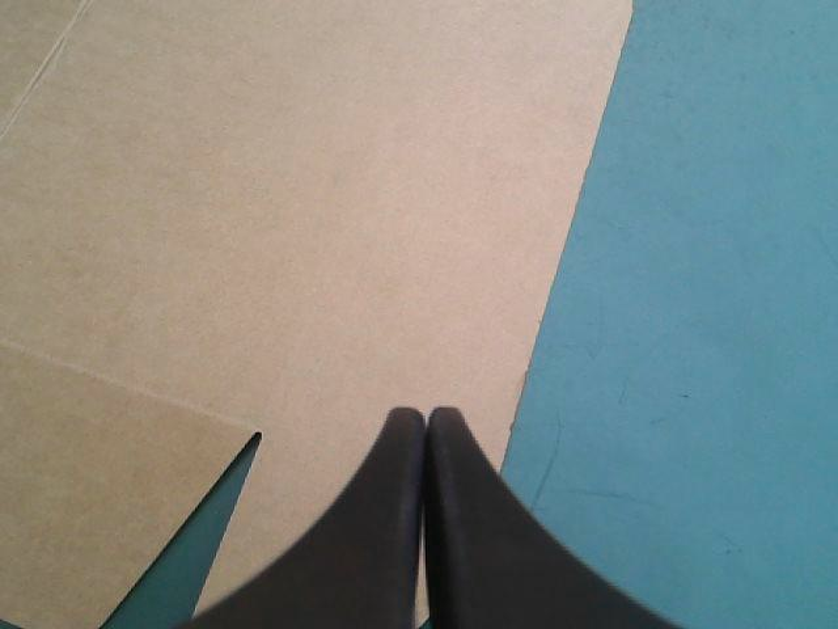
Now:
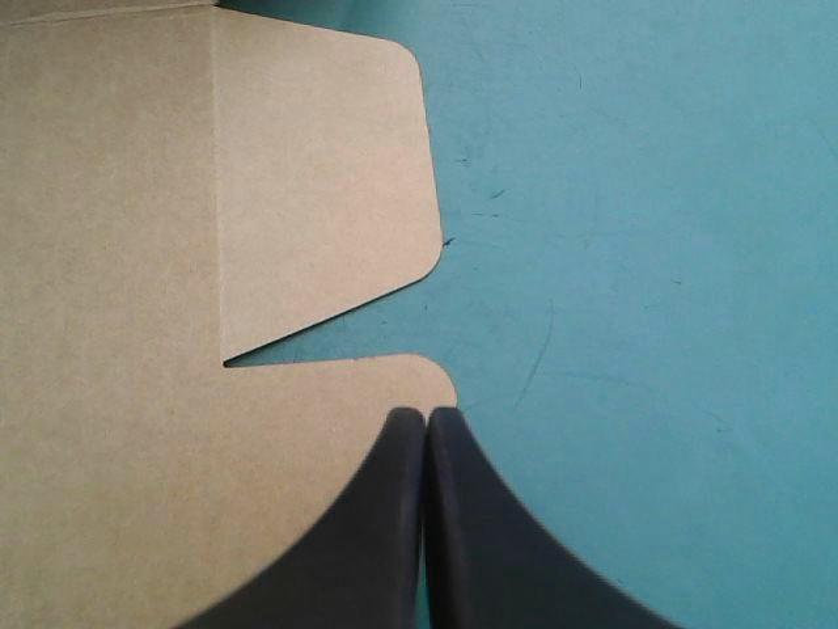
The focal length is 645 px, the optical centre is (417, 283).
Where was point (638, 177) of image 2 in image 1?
[645, 287]
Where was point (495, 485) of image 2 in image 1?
on the gripper
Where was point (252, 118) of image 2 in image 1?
[266, 222]
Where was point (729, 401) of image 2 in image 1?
[738, 522]
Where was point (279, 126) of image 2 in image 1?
[293, 231]
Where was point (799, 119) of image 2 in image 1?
[805, 230]
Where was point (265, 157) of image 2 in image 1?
[278, 262]
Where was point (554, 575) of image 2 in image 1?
on the gripper
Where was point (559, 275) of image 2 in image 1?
[567, 387]
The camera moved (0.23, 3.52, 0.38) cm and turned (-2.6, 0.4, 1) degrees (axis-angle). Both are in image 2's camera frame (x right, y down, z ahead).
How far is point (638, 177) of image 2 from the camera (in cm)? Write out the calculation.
In image 1: (645, 287)
Lens distortion: small
Corrected for the turn = (645, 287) rotated by (2.6, -0.4, -1) degrees = (640, 254)
Shift in y = 254 - 177 = 77 px
Pixels from centre = 254 - 283 = -29 px
Depth = (focal length * move down - pixels from centre * move ahead) / shift = (645 * 3.52 - (-29) * 0.38) / 77 = (2270.4 - (-11.02)) / 77 = 2281.42 / 77 = 29.6 cm
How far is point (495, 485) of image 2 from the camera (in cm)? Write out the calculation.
In image 1: it moves with the camera, so can't triangulate
Estimated depth ≈ 9.1 cm
